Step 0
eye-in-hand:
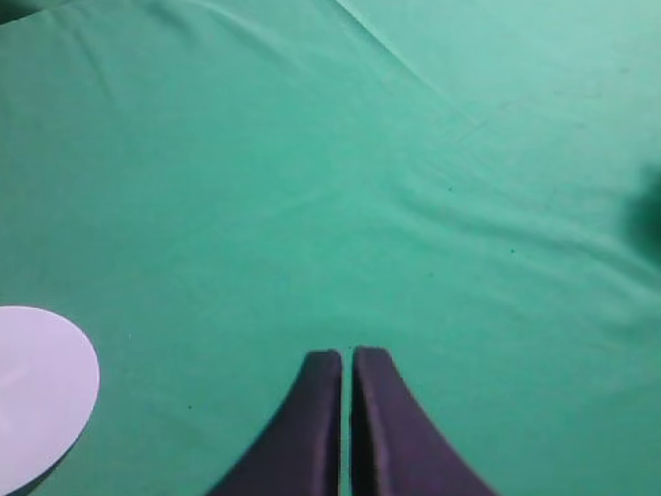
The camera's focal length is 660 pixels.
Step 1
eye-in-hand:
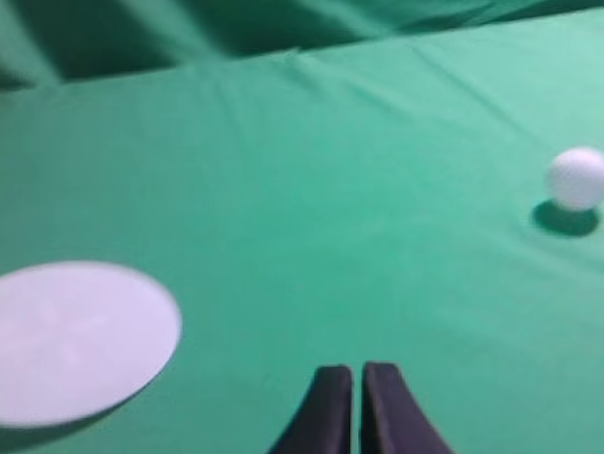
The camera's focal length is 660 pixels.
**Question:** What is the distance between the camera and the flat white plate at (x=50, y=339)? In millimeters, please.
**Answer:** about 341 mm

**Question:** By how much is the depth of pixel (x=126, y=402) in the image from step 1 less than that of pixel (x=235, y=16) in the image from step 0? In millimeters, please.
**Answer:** 288 mm

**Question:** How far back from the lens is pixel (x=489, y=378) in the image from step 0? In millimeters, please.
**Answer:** about 349 mm

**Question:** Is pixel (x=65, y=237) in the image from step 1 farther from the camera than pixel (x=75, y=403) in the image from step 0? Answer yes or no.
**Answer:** yes

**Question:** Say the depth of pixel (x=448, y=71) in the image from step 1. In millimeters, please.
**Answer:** about 637 mm

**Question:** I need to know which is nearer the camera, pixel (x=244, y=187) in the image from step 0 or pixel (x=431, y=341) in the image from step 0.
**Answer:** pixel (x=431, y=341) in the image from step 0

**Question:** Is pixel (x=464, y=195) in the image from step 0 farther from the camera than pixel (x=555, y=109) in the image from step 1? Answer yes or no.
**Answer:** no

